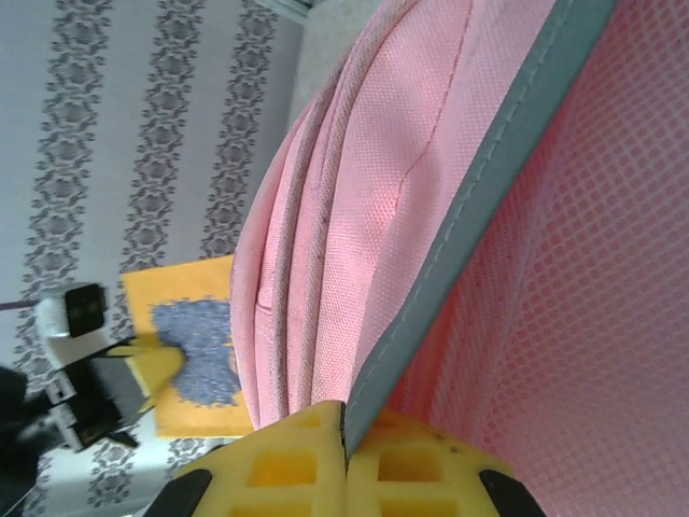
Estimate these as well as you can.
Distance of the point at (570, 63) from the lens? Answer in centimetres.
About 6.7 centimetres from the camera.

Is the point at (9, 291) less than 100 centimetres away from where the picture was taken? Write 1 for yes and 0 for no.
1

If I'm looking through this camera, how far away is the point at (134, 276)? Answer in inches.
I'd estimate 13.3 inches.

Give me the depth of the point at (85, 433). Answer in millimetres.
331 millimetres.

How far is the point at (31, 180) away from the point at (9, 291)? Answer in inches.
7.0 inches

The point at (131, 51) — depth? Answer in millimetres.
Maybe 683 millimetres.

